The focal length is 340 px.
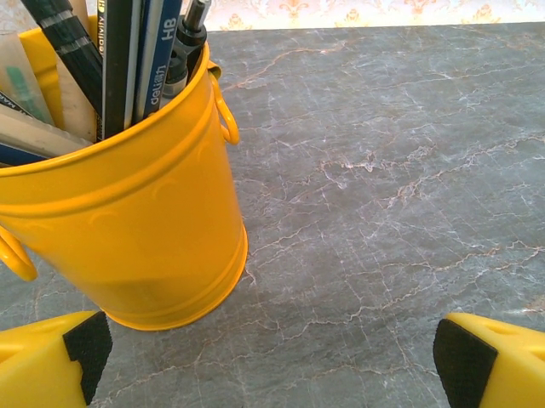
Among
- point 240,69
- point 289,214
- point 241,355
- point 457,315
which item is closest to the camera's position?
point 457,315

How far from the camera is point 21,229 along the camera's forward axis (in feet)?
0.338

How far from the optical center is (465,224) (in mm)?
195

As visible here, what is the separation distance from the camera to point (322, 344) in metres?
0.159

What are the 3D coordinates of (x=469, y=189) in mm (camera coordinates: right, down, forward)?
(128, -10, 211)

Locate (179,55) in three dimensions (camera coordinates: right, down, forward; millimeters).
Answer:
(-26, -44, 98)

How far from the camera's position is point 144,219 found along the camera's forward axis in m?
0.110

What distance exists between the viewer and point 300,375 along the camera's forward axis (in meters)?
0.152

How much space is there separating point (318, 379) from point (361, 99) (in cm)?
21.9

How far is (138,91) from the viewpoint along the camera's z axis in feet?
0.273

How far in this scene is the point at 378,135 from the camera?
25.0cm

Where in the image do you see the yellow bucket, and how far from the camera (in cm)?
(128,213), 10.5 cm

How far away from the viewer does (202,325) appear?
17.0 cm

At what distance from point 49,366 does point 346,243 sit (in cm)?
15.4

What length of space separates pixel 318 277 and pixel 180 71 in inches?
5.01

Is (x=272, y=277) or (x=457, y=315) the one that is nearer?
(x=457, y=315)

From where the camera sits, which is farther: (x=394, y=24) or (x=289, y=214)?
(x=394, y=24)

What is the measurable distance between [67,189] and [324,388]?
0.130 m
